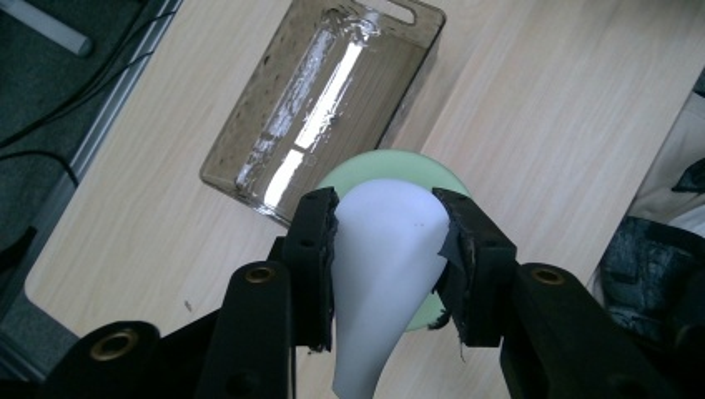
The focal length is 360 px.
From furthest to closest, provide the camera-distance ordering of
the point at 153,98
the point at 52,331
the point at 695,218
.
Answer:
the point at 52,331 → the point at 153,98 → the point at 695,218

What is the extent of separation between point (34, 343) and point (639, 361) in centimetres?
157.1

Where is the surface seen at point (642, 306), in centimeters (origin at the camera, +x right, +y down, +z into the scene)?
(29.2, 10.8, 36.1)

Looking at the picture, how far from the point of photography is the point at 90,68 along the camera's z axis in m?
1.179

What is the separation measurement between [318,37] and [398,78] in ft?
0.368

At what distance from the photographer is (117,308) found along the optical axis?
45.1 centimetres

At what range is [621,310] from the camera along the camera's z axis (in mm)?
369

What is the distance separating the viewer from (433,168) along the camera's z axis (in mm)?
143

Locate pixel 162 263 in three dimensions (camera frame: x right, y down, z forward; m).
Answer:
(-0.238, 0.079, 0.448)

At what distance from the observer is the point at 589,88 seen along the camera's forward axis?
1.302ft

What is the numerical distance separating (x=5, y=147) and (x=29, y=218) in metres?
0.261

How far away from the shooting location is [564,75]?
1.319 feet

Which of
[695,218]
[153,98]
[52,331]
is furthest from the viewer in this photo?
[52,331]

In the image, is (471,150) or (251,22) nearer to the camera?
(471,150)

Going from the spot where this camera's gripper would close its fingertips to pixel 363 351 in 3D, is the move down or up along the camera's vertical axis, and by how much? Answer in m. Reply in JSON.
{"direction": "down", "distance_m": 0.030}

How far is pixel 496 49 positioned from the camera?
414 mm

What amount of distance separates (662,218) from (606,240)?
97 mm

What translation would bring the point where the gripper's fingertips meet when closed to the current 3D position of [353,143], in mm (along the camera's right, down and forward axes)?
(-9, -74, 313)

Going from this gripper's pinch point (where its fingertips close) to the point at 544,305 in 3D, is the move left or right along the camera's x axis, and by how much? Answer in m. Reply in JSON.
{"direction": "right", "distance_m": 0.024}

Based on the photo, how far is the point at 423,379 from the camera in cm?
39.5

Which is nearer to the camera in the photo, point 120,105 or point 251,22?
point 251,22

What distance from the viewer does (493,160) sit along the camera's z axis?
40.3 cm

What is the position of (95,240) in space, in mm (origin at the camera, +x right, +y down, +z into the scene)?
(-332, 52, 463)

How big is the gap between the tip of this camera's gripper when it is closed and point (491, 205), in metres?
0.320

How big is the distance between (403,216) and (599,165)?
1.274 ft

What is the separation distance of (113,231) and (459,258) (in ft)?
1.645
